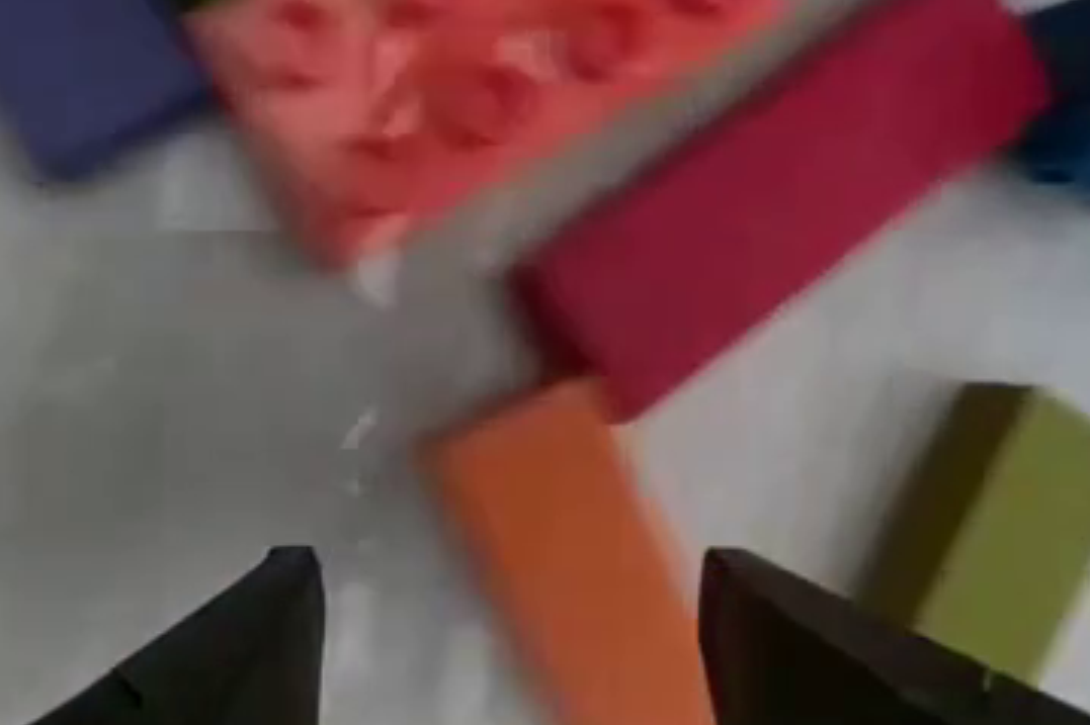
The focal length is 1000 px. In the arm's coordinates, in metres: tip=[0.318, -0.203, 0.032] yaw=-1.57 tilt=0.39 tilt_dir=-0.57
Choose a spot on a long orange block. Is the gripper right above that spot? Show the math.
Long orange block: at (590, 635)
Going straight down, the gripper lands at: (426, 560)
Offset right in the picture ≈ 0.019 m
Offset up in the picture ≈ -0.008 m
Picture right, in the arm's axes = (cos(yaw), sin(yaw)) = (cos(-1.57), sin(-1.57)) = (0.001, -1.000)
Picture up, in the arm's axes = (-sin(yaw), cos(yaw)) = (1.000, 0.001)
Move = offset right × picture right + offset up × picture up = 0.019 × (0.001, -1.000) + (-0.008) × (1.000, 0.001) = (-0.008, -0.019) m
Goal = tip + move = (0.318, -0.203) + (-0.008, -0.019) = (0.310, -0.222) m
Length of the move = √((-0.008)² + (-0.019)²) = 0.021 m
Lined up (within 0.02 m)? 0.021 ≥ 0.02, so no
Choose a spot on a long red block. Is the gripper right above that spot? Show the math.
Long red block: at (787, 180)
Going straight down, the gripper lands at: (426, 560)
Offset right in the picture ≈ 0.044 m
Offset up in the picture ≈ 0.052 m
Picture right, in the arm's axes = (cos(yaw), sin(yaw)) = (cos(-1.57), sin(-1.57)) = (0.001, -1.000)
Picture up, in the arm's axes = (-sin(yaw), cos(yaw)) = (1.000, 0.001)
Move = offset right × picture right + offset up × picture up = 0.044 × (0.001, -1.000) + 0.052 × (1.000, 0.001) = (0.052, -0.044) m
Goal = tip + move = (0.318, -0.203) + (0.052, -0.044) = (0.370, -0.247) m
Length of the move = √(0.052² + (-0.044)²) = 0.068 m
Lined up (within 0.02 m)? 0.068 ≥ 0.02, so no
